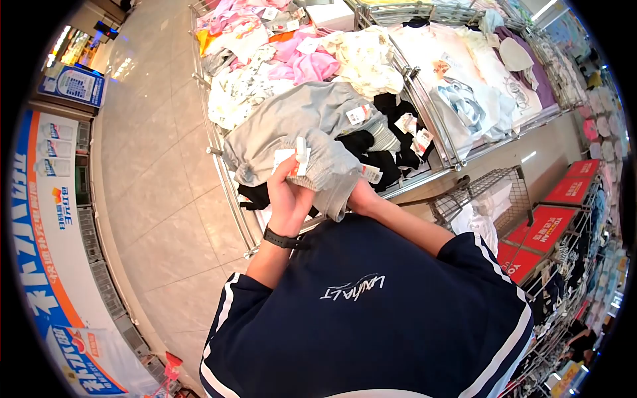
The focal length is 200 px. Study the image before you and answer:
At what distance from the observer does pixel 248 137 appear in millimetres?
642

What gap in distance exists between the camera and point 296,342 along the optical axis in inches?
7.26

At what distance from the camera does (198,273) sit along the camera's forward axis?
1.584 m

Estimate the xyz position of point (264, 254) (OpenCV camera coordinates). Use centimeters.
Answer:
(-11.4, 9.7, 36.2)

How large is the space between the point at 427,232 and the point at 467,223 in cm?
62.9

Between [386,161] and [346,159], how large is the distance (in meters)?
0.351

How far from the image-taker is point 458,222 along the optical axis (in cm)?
75.0

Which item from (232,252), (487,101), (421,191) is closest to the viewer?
(487,101)

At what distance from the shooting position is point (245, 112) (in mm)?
618

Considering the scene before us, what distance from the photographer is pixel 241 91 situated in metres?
0.586

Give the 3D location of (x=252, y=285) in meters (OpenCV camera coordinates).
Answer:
(-0.142, 0.159, 0.350)

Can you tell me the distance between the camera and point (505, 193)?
0.766 metres

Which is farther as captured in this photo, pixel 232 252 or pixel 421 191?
pixel 232 252

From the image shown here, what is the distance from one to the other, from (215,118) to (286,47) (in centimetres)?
37.6

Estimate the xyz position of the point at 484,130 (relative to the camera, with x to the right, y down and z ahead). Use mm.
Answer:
(626, -287, 583)

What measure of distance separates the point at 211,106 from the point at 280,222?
60.2 cm

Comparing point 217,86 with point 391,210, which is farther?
point 217,86

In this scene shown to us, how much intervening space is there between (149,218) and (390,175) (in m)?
2.202

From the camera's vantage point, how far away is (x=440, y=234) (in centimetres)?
36.3

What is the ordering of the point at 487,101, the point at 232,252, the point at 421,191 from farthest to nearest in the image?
1. the point at 232,252
2. the point at 421,191
3. the point at 487,101

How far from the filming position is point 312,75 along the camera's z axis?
580 millimetres

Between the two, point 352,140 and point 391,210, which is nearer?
point 391,210

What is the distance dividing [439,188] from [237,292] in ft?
4.952
